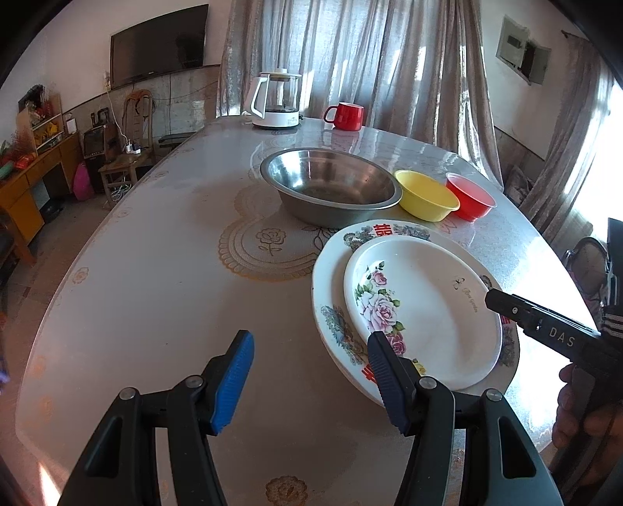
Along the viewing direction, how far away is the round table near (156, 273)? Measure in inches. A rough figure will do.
8
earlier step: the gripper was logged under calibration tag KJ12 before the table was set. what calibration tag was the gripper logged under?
the gripper was logged under tag KJ12.
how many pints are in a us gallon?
8 pints
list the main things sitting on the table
kettle, mug, bowls, plates
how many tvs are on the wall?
there is one tv on the wall.
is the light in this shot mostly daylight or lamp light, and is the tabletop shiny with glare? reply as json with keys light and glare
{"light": "daylight", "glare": true}
